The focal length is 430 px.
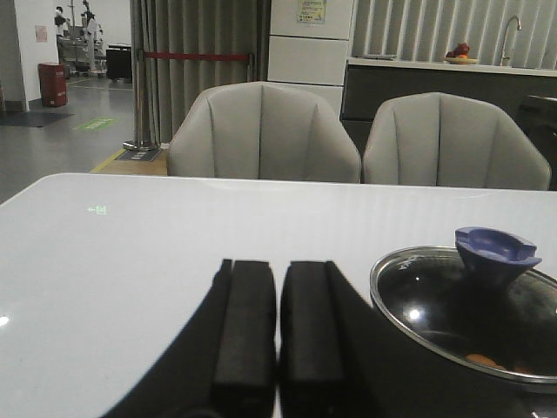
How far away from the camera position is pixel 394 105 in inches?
47.07

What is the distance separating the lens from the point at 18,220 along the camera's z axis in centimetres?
62.5

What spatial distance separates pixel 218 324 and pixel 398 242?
1.926 ft

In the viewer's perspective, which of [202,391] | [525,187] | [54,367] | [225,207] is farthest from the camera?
[525,187]

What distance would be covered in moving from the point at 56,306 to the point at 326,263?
0.420m

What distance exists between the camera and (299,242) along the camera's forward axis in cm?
61.8

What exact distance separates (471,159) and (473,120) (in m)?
0.109

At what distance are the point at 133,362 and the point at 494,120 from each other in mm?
1131

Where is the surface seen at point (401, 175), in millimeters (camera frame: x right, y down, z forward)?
(340, -39, 1188)

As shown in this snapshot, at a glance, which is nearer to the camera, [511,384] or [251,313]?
[251,313]

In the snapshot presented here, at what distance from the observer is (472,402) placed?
0.068 m

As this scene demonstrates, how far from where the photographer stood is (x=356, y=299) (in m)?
0.095

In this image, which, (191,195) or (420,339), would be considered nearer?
(420,339)

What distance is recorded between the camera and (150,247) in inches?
22.63

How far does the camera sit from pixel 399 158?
1181 millimetres

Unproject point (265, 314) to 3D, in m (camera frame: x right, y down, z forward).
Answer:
(-0.003, 0.027, 0.092)

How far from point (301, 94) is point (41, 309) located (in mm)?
896

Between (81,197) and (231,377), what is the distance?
73.1 cm

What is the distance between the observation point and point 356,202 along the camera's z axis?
796 millimetres

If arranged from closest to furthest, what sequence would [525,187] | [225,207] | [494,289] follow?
[494,289] → [225,207] → [525,187]

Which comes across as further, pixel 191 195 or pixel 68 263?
pixel 191 195

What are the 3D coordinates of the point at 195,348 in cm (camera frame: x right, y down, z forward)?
(-1.6, 3.0, 8.0)

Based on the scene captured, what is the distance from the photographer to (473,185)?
1.193 metres
